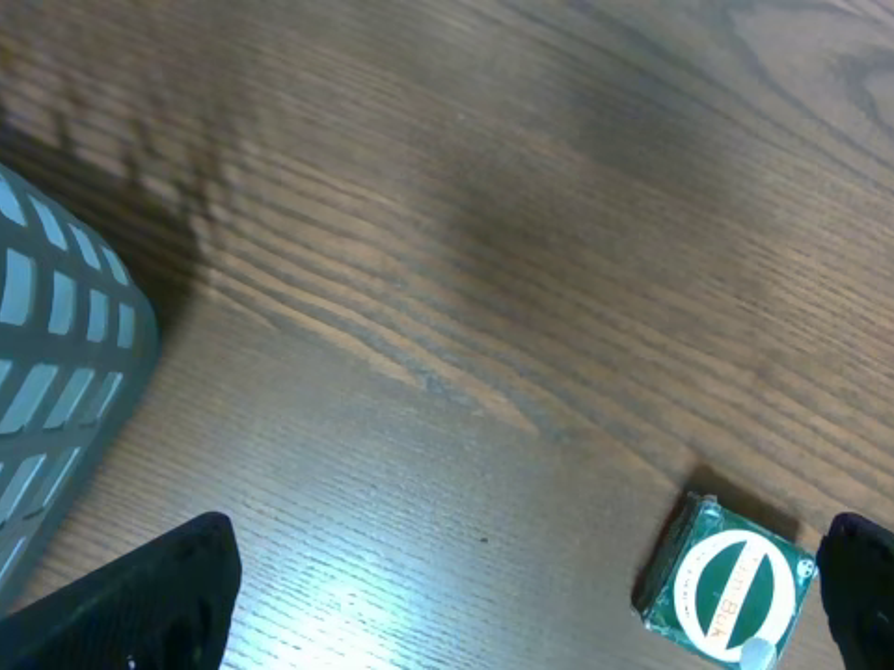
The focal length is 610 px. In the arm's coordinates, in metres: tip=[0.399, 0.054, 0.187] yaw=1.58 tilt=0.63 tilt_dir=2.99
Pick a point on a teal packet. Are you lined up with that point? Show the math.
Teal packet: at (729, 574)
Spot straight below the gripper: (471, 473)
Offset right in the image ≈ 0.114 m
Offset up in the image ≈ -0.042 m
Image right, in the arm's axes = (cos(yaw), sin(yaw)) = (cos(1.58), sin(1.58)) = (-0.009, 1.000)
Image up, in the arm's axes = (-sin(yaw), cos(yaw)) = (-1.000, -0.009)
Move = offset right × image right + offset up × image up = 0.114 × (-0.009, 1.000) + (-0.042) × (-1.000, -0.009) = (0.041, 0.114) m
New position = tip + move = (0.399, 0.054) + (0.041, 0.114) = (0.440, 0.168) m
Length of the move = √(0.041² + 0.114²) = 0.121 m
Lined up (within 0.02 m)? 0.121 ≥ 0.02, so no
